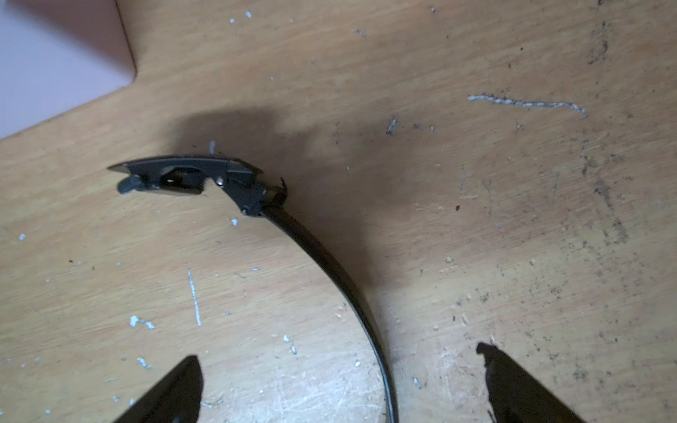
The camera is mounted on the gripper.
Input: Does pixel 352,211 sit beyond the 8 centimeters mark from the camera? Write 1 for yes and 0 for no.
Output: 1
